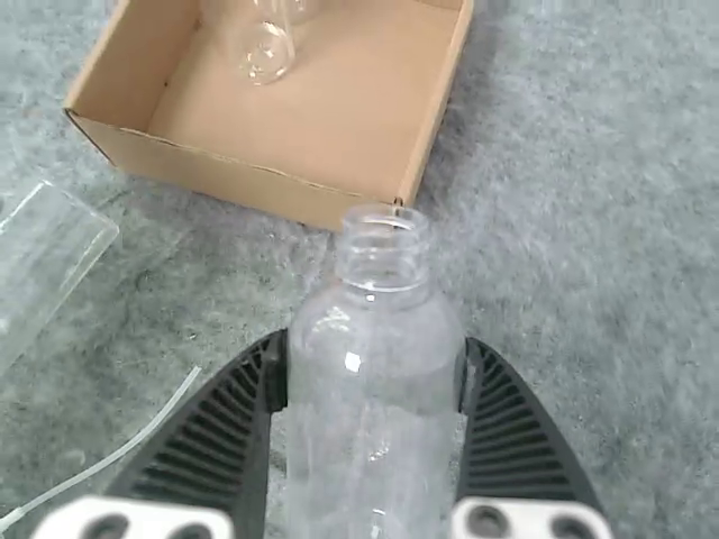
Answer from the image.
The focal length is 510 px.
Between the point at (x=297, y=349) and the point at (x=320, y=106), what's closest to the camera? Pretty sure it's the point at (x=297, y=349).
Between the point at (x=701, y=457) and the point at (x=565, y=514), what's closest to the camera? Pretty sure it's the point at (x=565, y=514).
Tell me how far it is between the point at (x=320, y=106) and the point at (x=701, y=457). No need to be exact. About 0.26 m apart.
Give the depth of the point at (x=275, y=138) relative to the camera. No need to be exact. I'd say 0.28 m.
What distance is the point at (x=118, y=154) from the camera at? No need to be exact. Maybe 0.25 m.
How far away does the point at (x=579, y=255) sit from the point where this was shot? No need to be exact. 0.25 m.
